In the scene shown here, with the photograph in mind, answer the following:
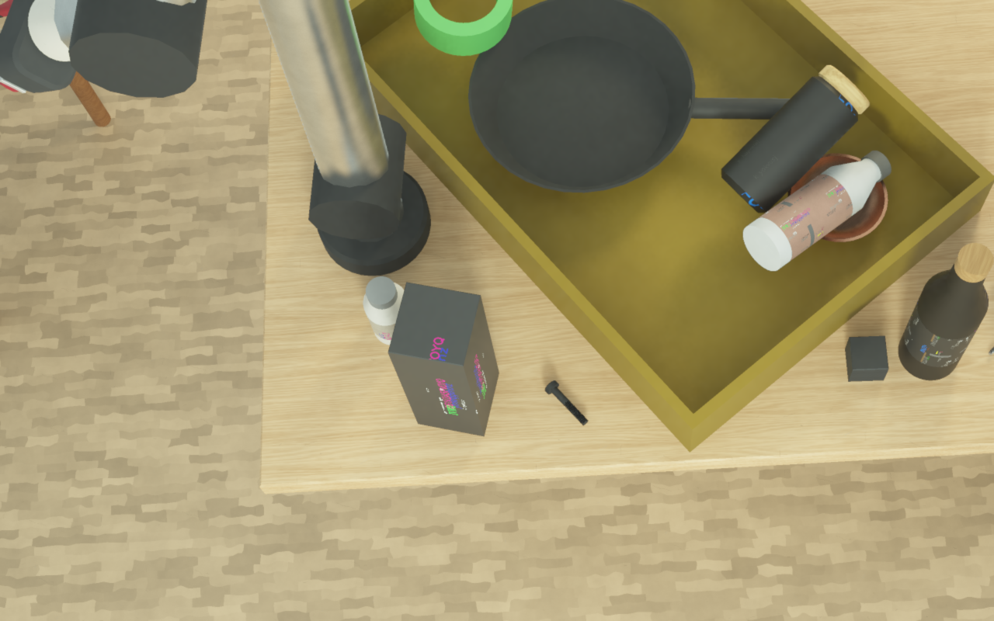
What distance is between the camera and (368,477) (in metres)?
1.542

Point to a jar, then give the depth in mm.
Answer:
[794,139], 1518 mm

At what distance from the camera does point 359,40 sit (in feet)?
5.634

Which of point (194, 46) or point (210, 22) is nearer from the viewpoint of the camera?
point (194, 46)

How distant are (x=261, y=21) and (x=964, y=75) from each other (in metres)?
1.333

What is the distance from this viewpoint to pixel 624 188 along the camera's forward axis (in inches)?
64.38

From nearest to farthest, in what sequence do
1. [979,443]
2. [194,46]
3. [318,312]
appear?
[194,46] → [979,443] → [318,312]

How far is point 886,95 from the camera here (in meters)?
1.577

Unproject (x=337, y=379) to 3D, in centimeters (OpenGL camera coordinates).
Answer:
(-16.4, -7.1, -158.4)

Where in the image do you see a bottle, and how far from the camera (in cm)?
(383,307), 151.5 cm

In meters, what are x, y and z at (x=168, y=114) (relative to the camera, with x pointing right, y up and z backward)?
(-0.545, 0.325, -2.557)

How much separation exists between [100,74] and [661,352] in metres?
0.672

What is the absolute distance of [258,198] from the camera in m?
2.485

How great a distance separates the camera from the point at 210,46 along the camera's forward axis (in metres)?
2.600

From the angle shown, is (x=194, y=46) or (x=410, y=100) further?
(x=410, y=100)

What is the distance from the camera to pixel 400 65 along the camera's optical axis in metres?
1.714

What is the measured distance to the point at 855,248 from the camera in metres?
1.588

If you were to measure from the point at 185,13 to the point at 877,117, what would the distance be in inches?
32.27

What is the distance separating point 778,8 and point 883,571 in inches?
35.69
